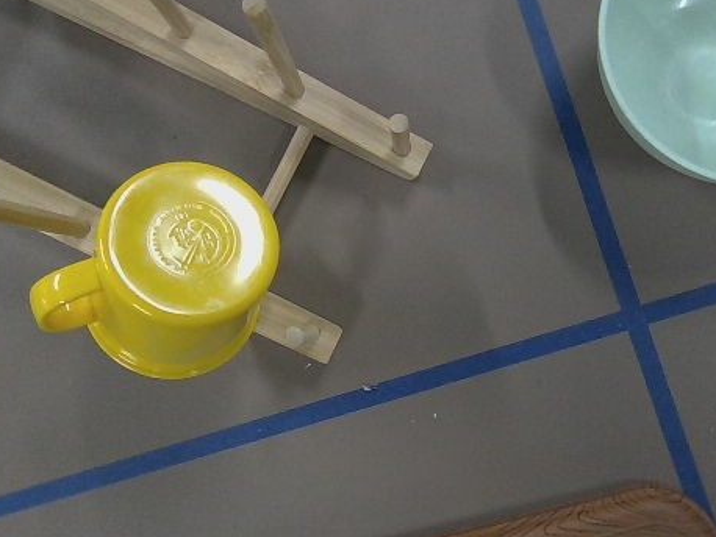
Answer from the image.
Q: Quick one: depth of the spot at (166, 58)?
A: Close to 37.1 cm.
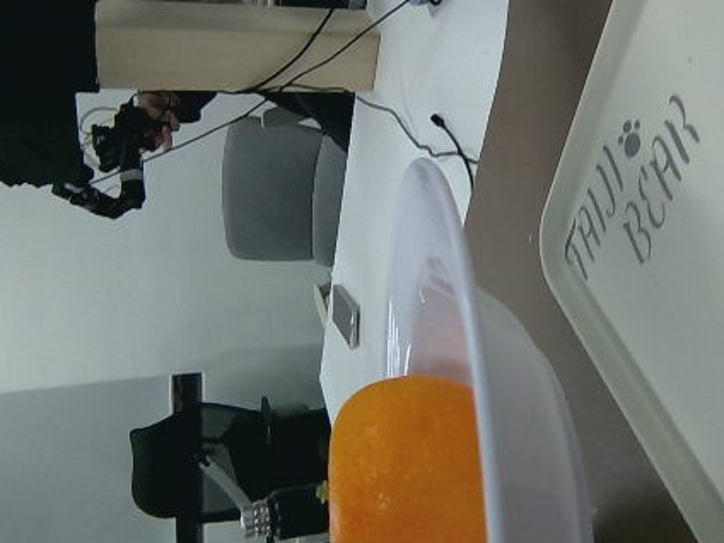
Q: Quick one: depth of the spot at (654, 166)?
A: Close to 37.6 cm.
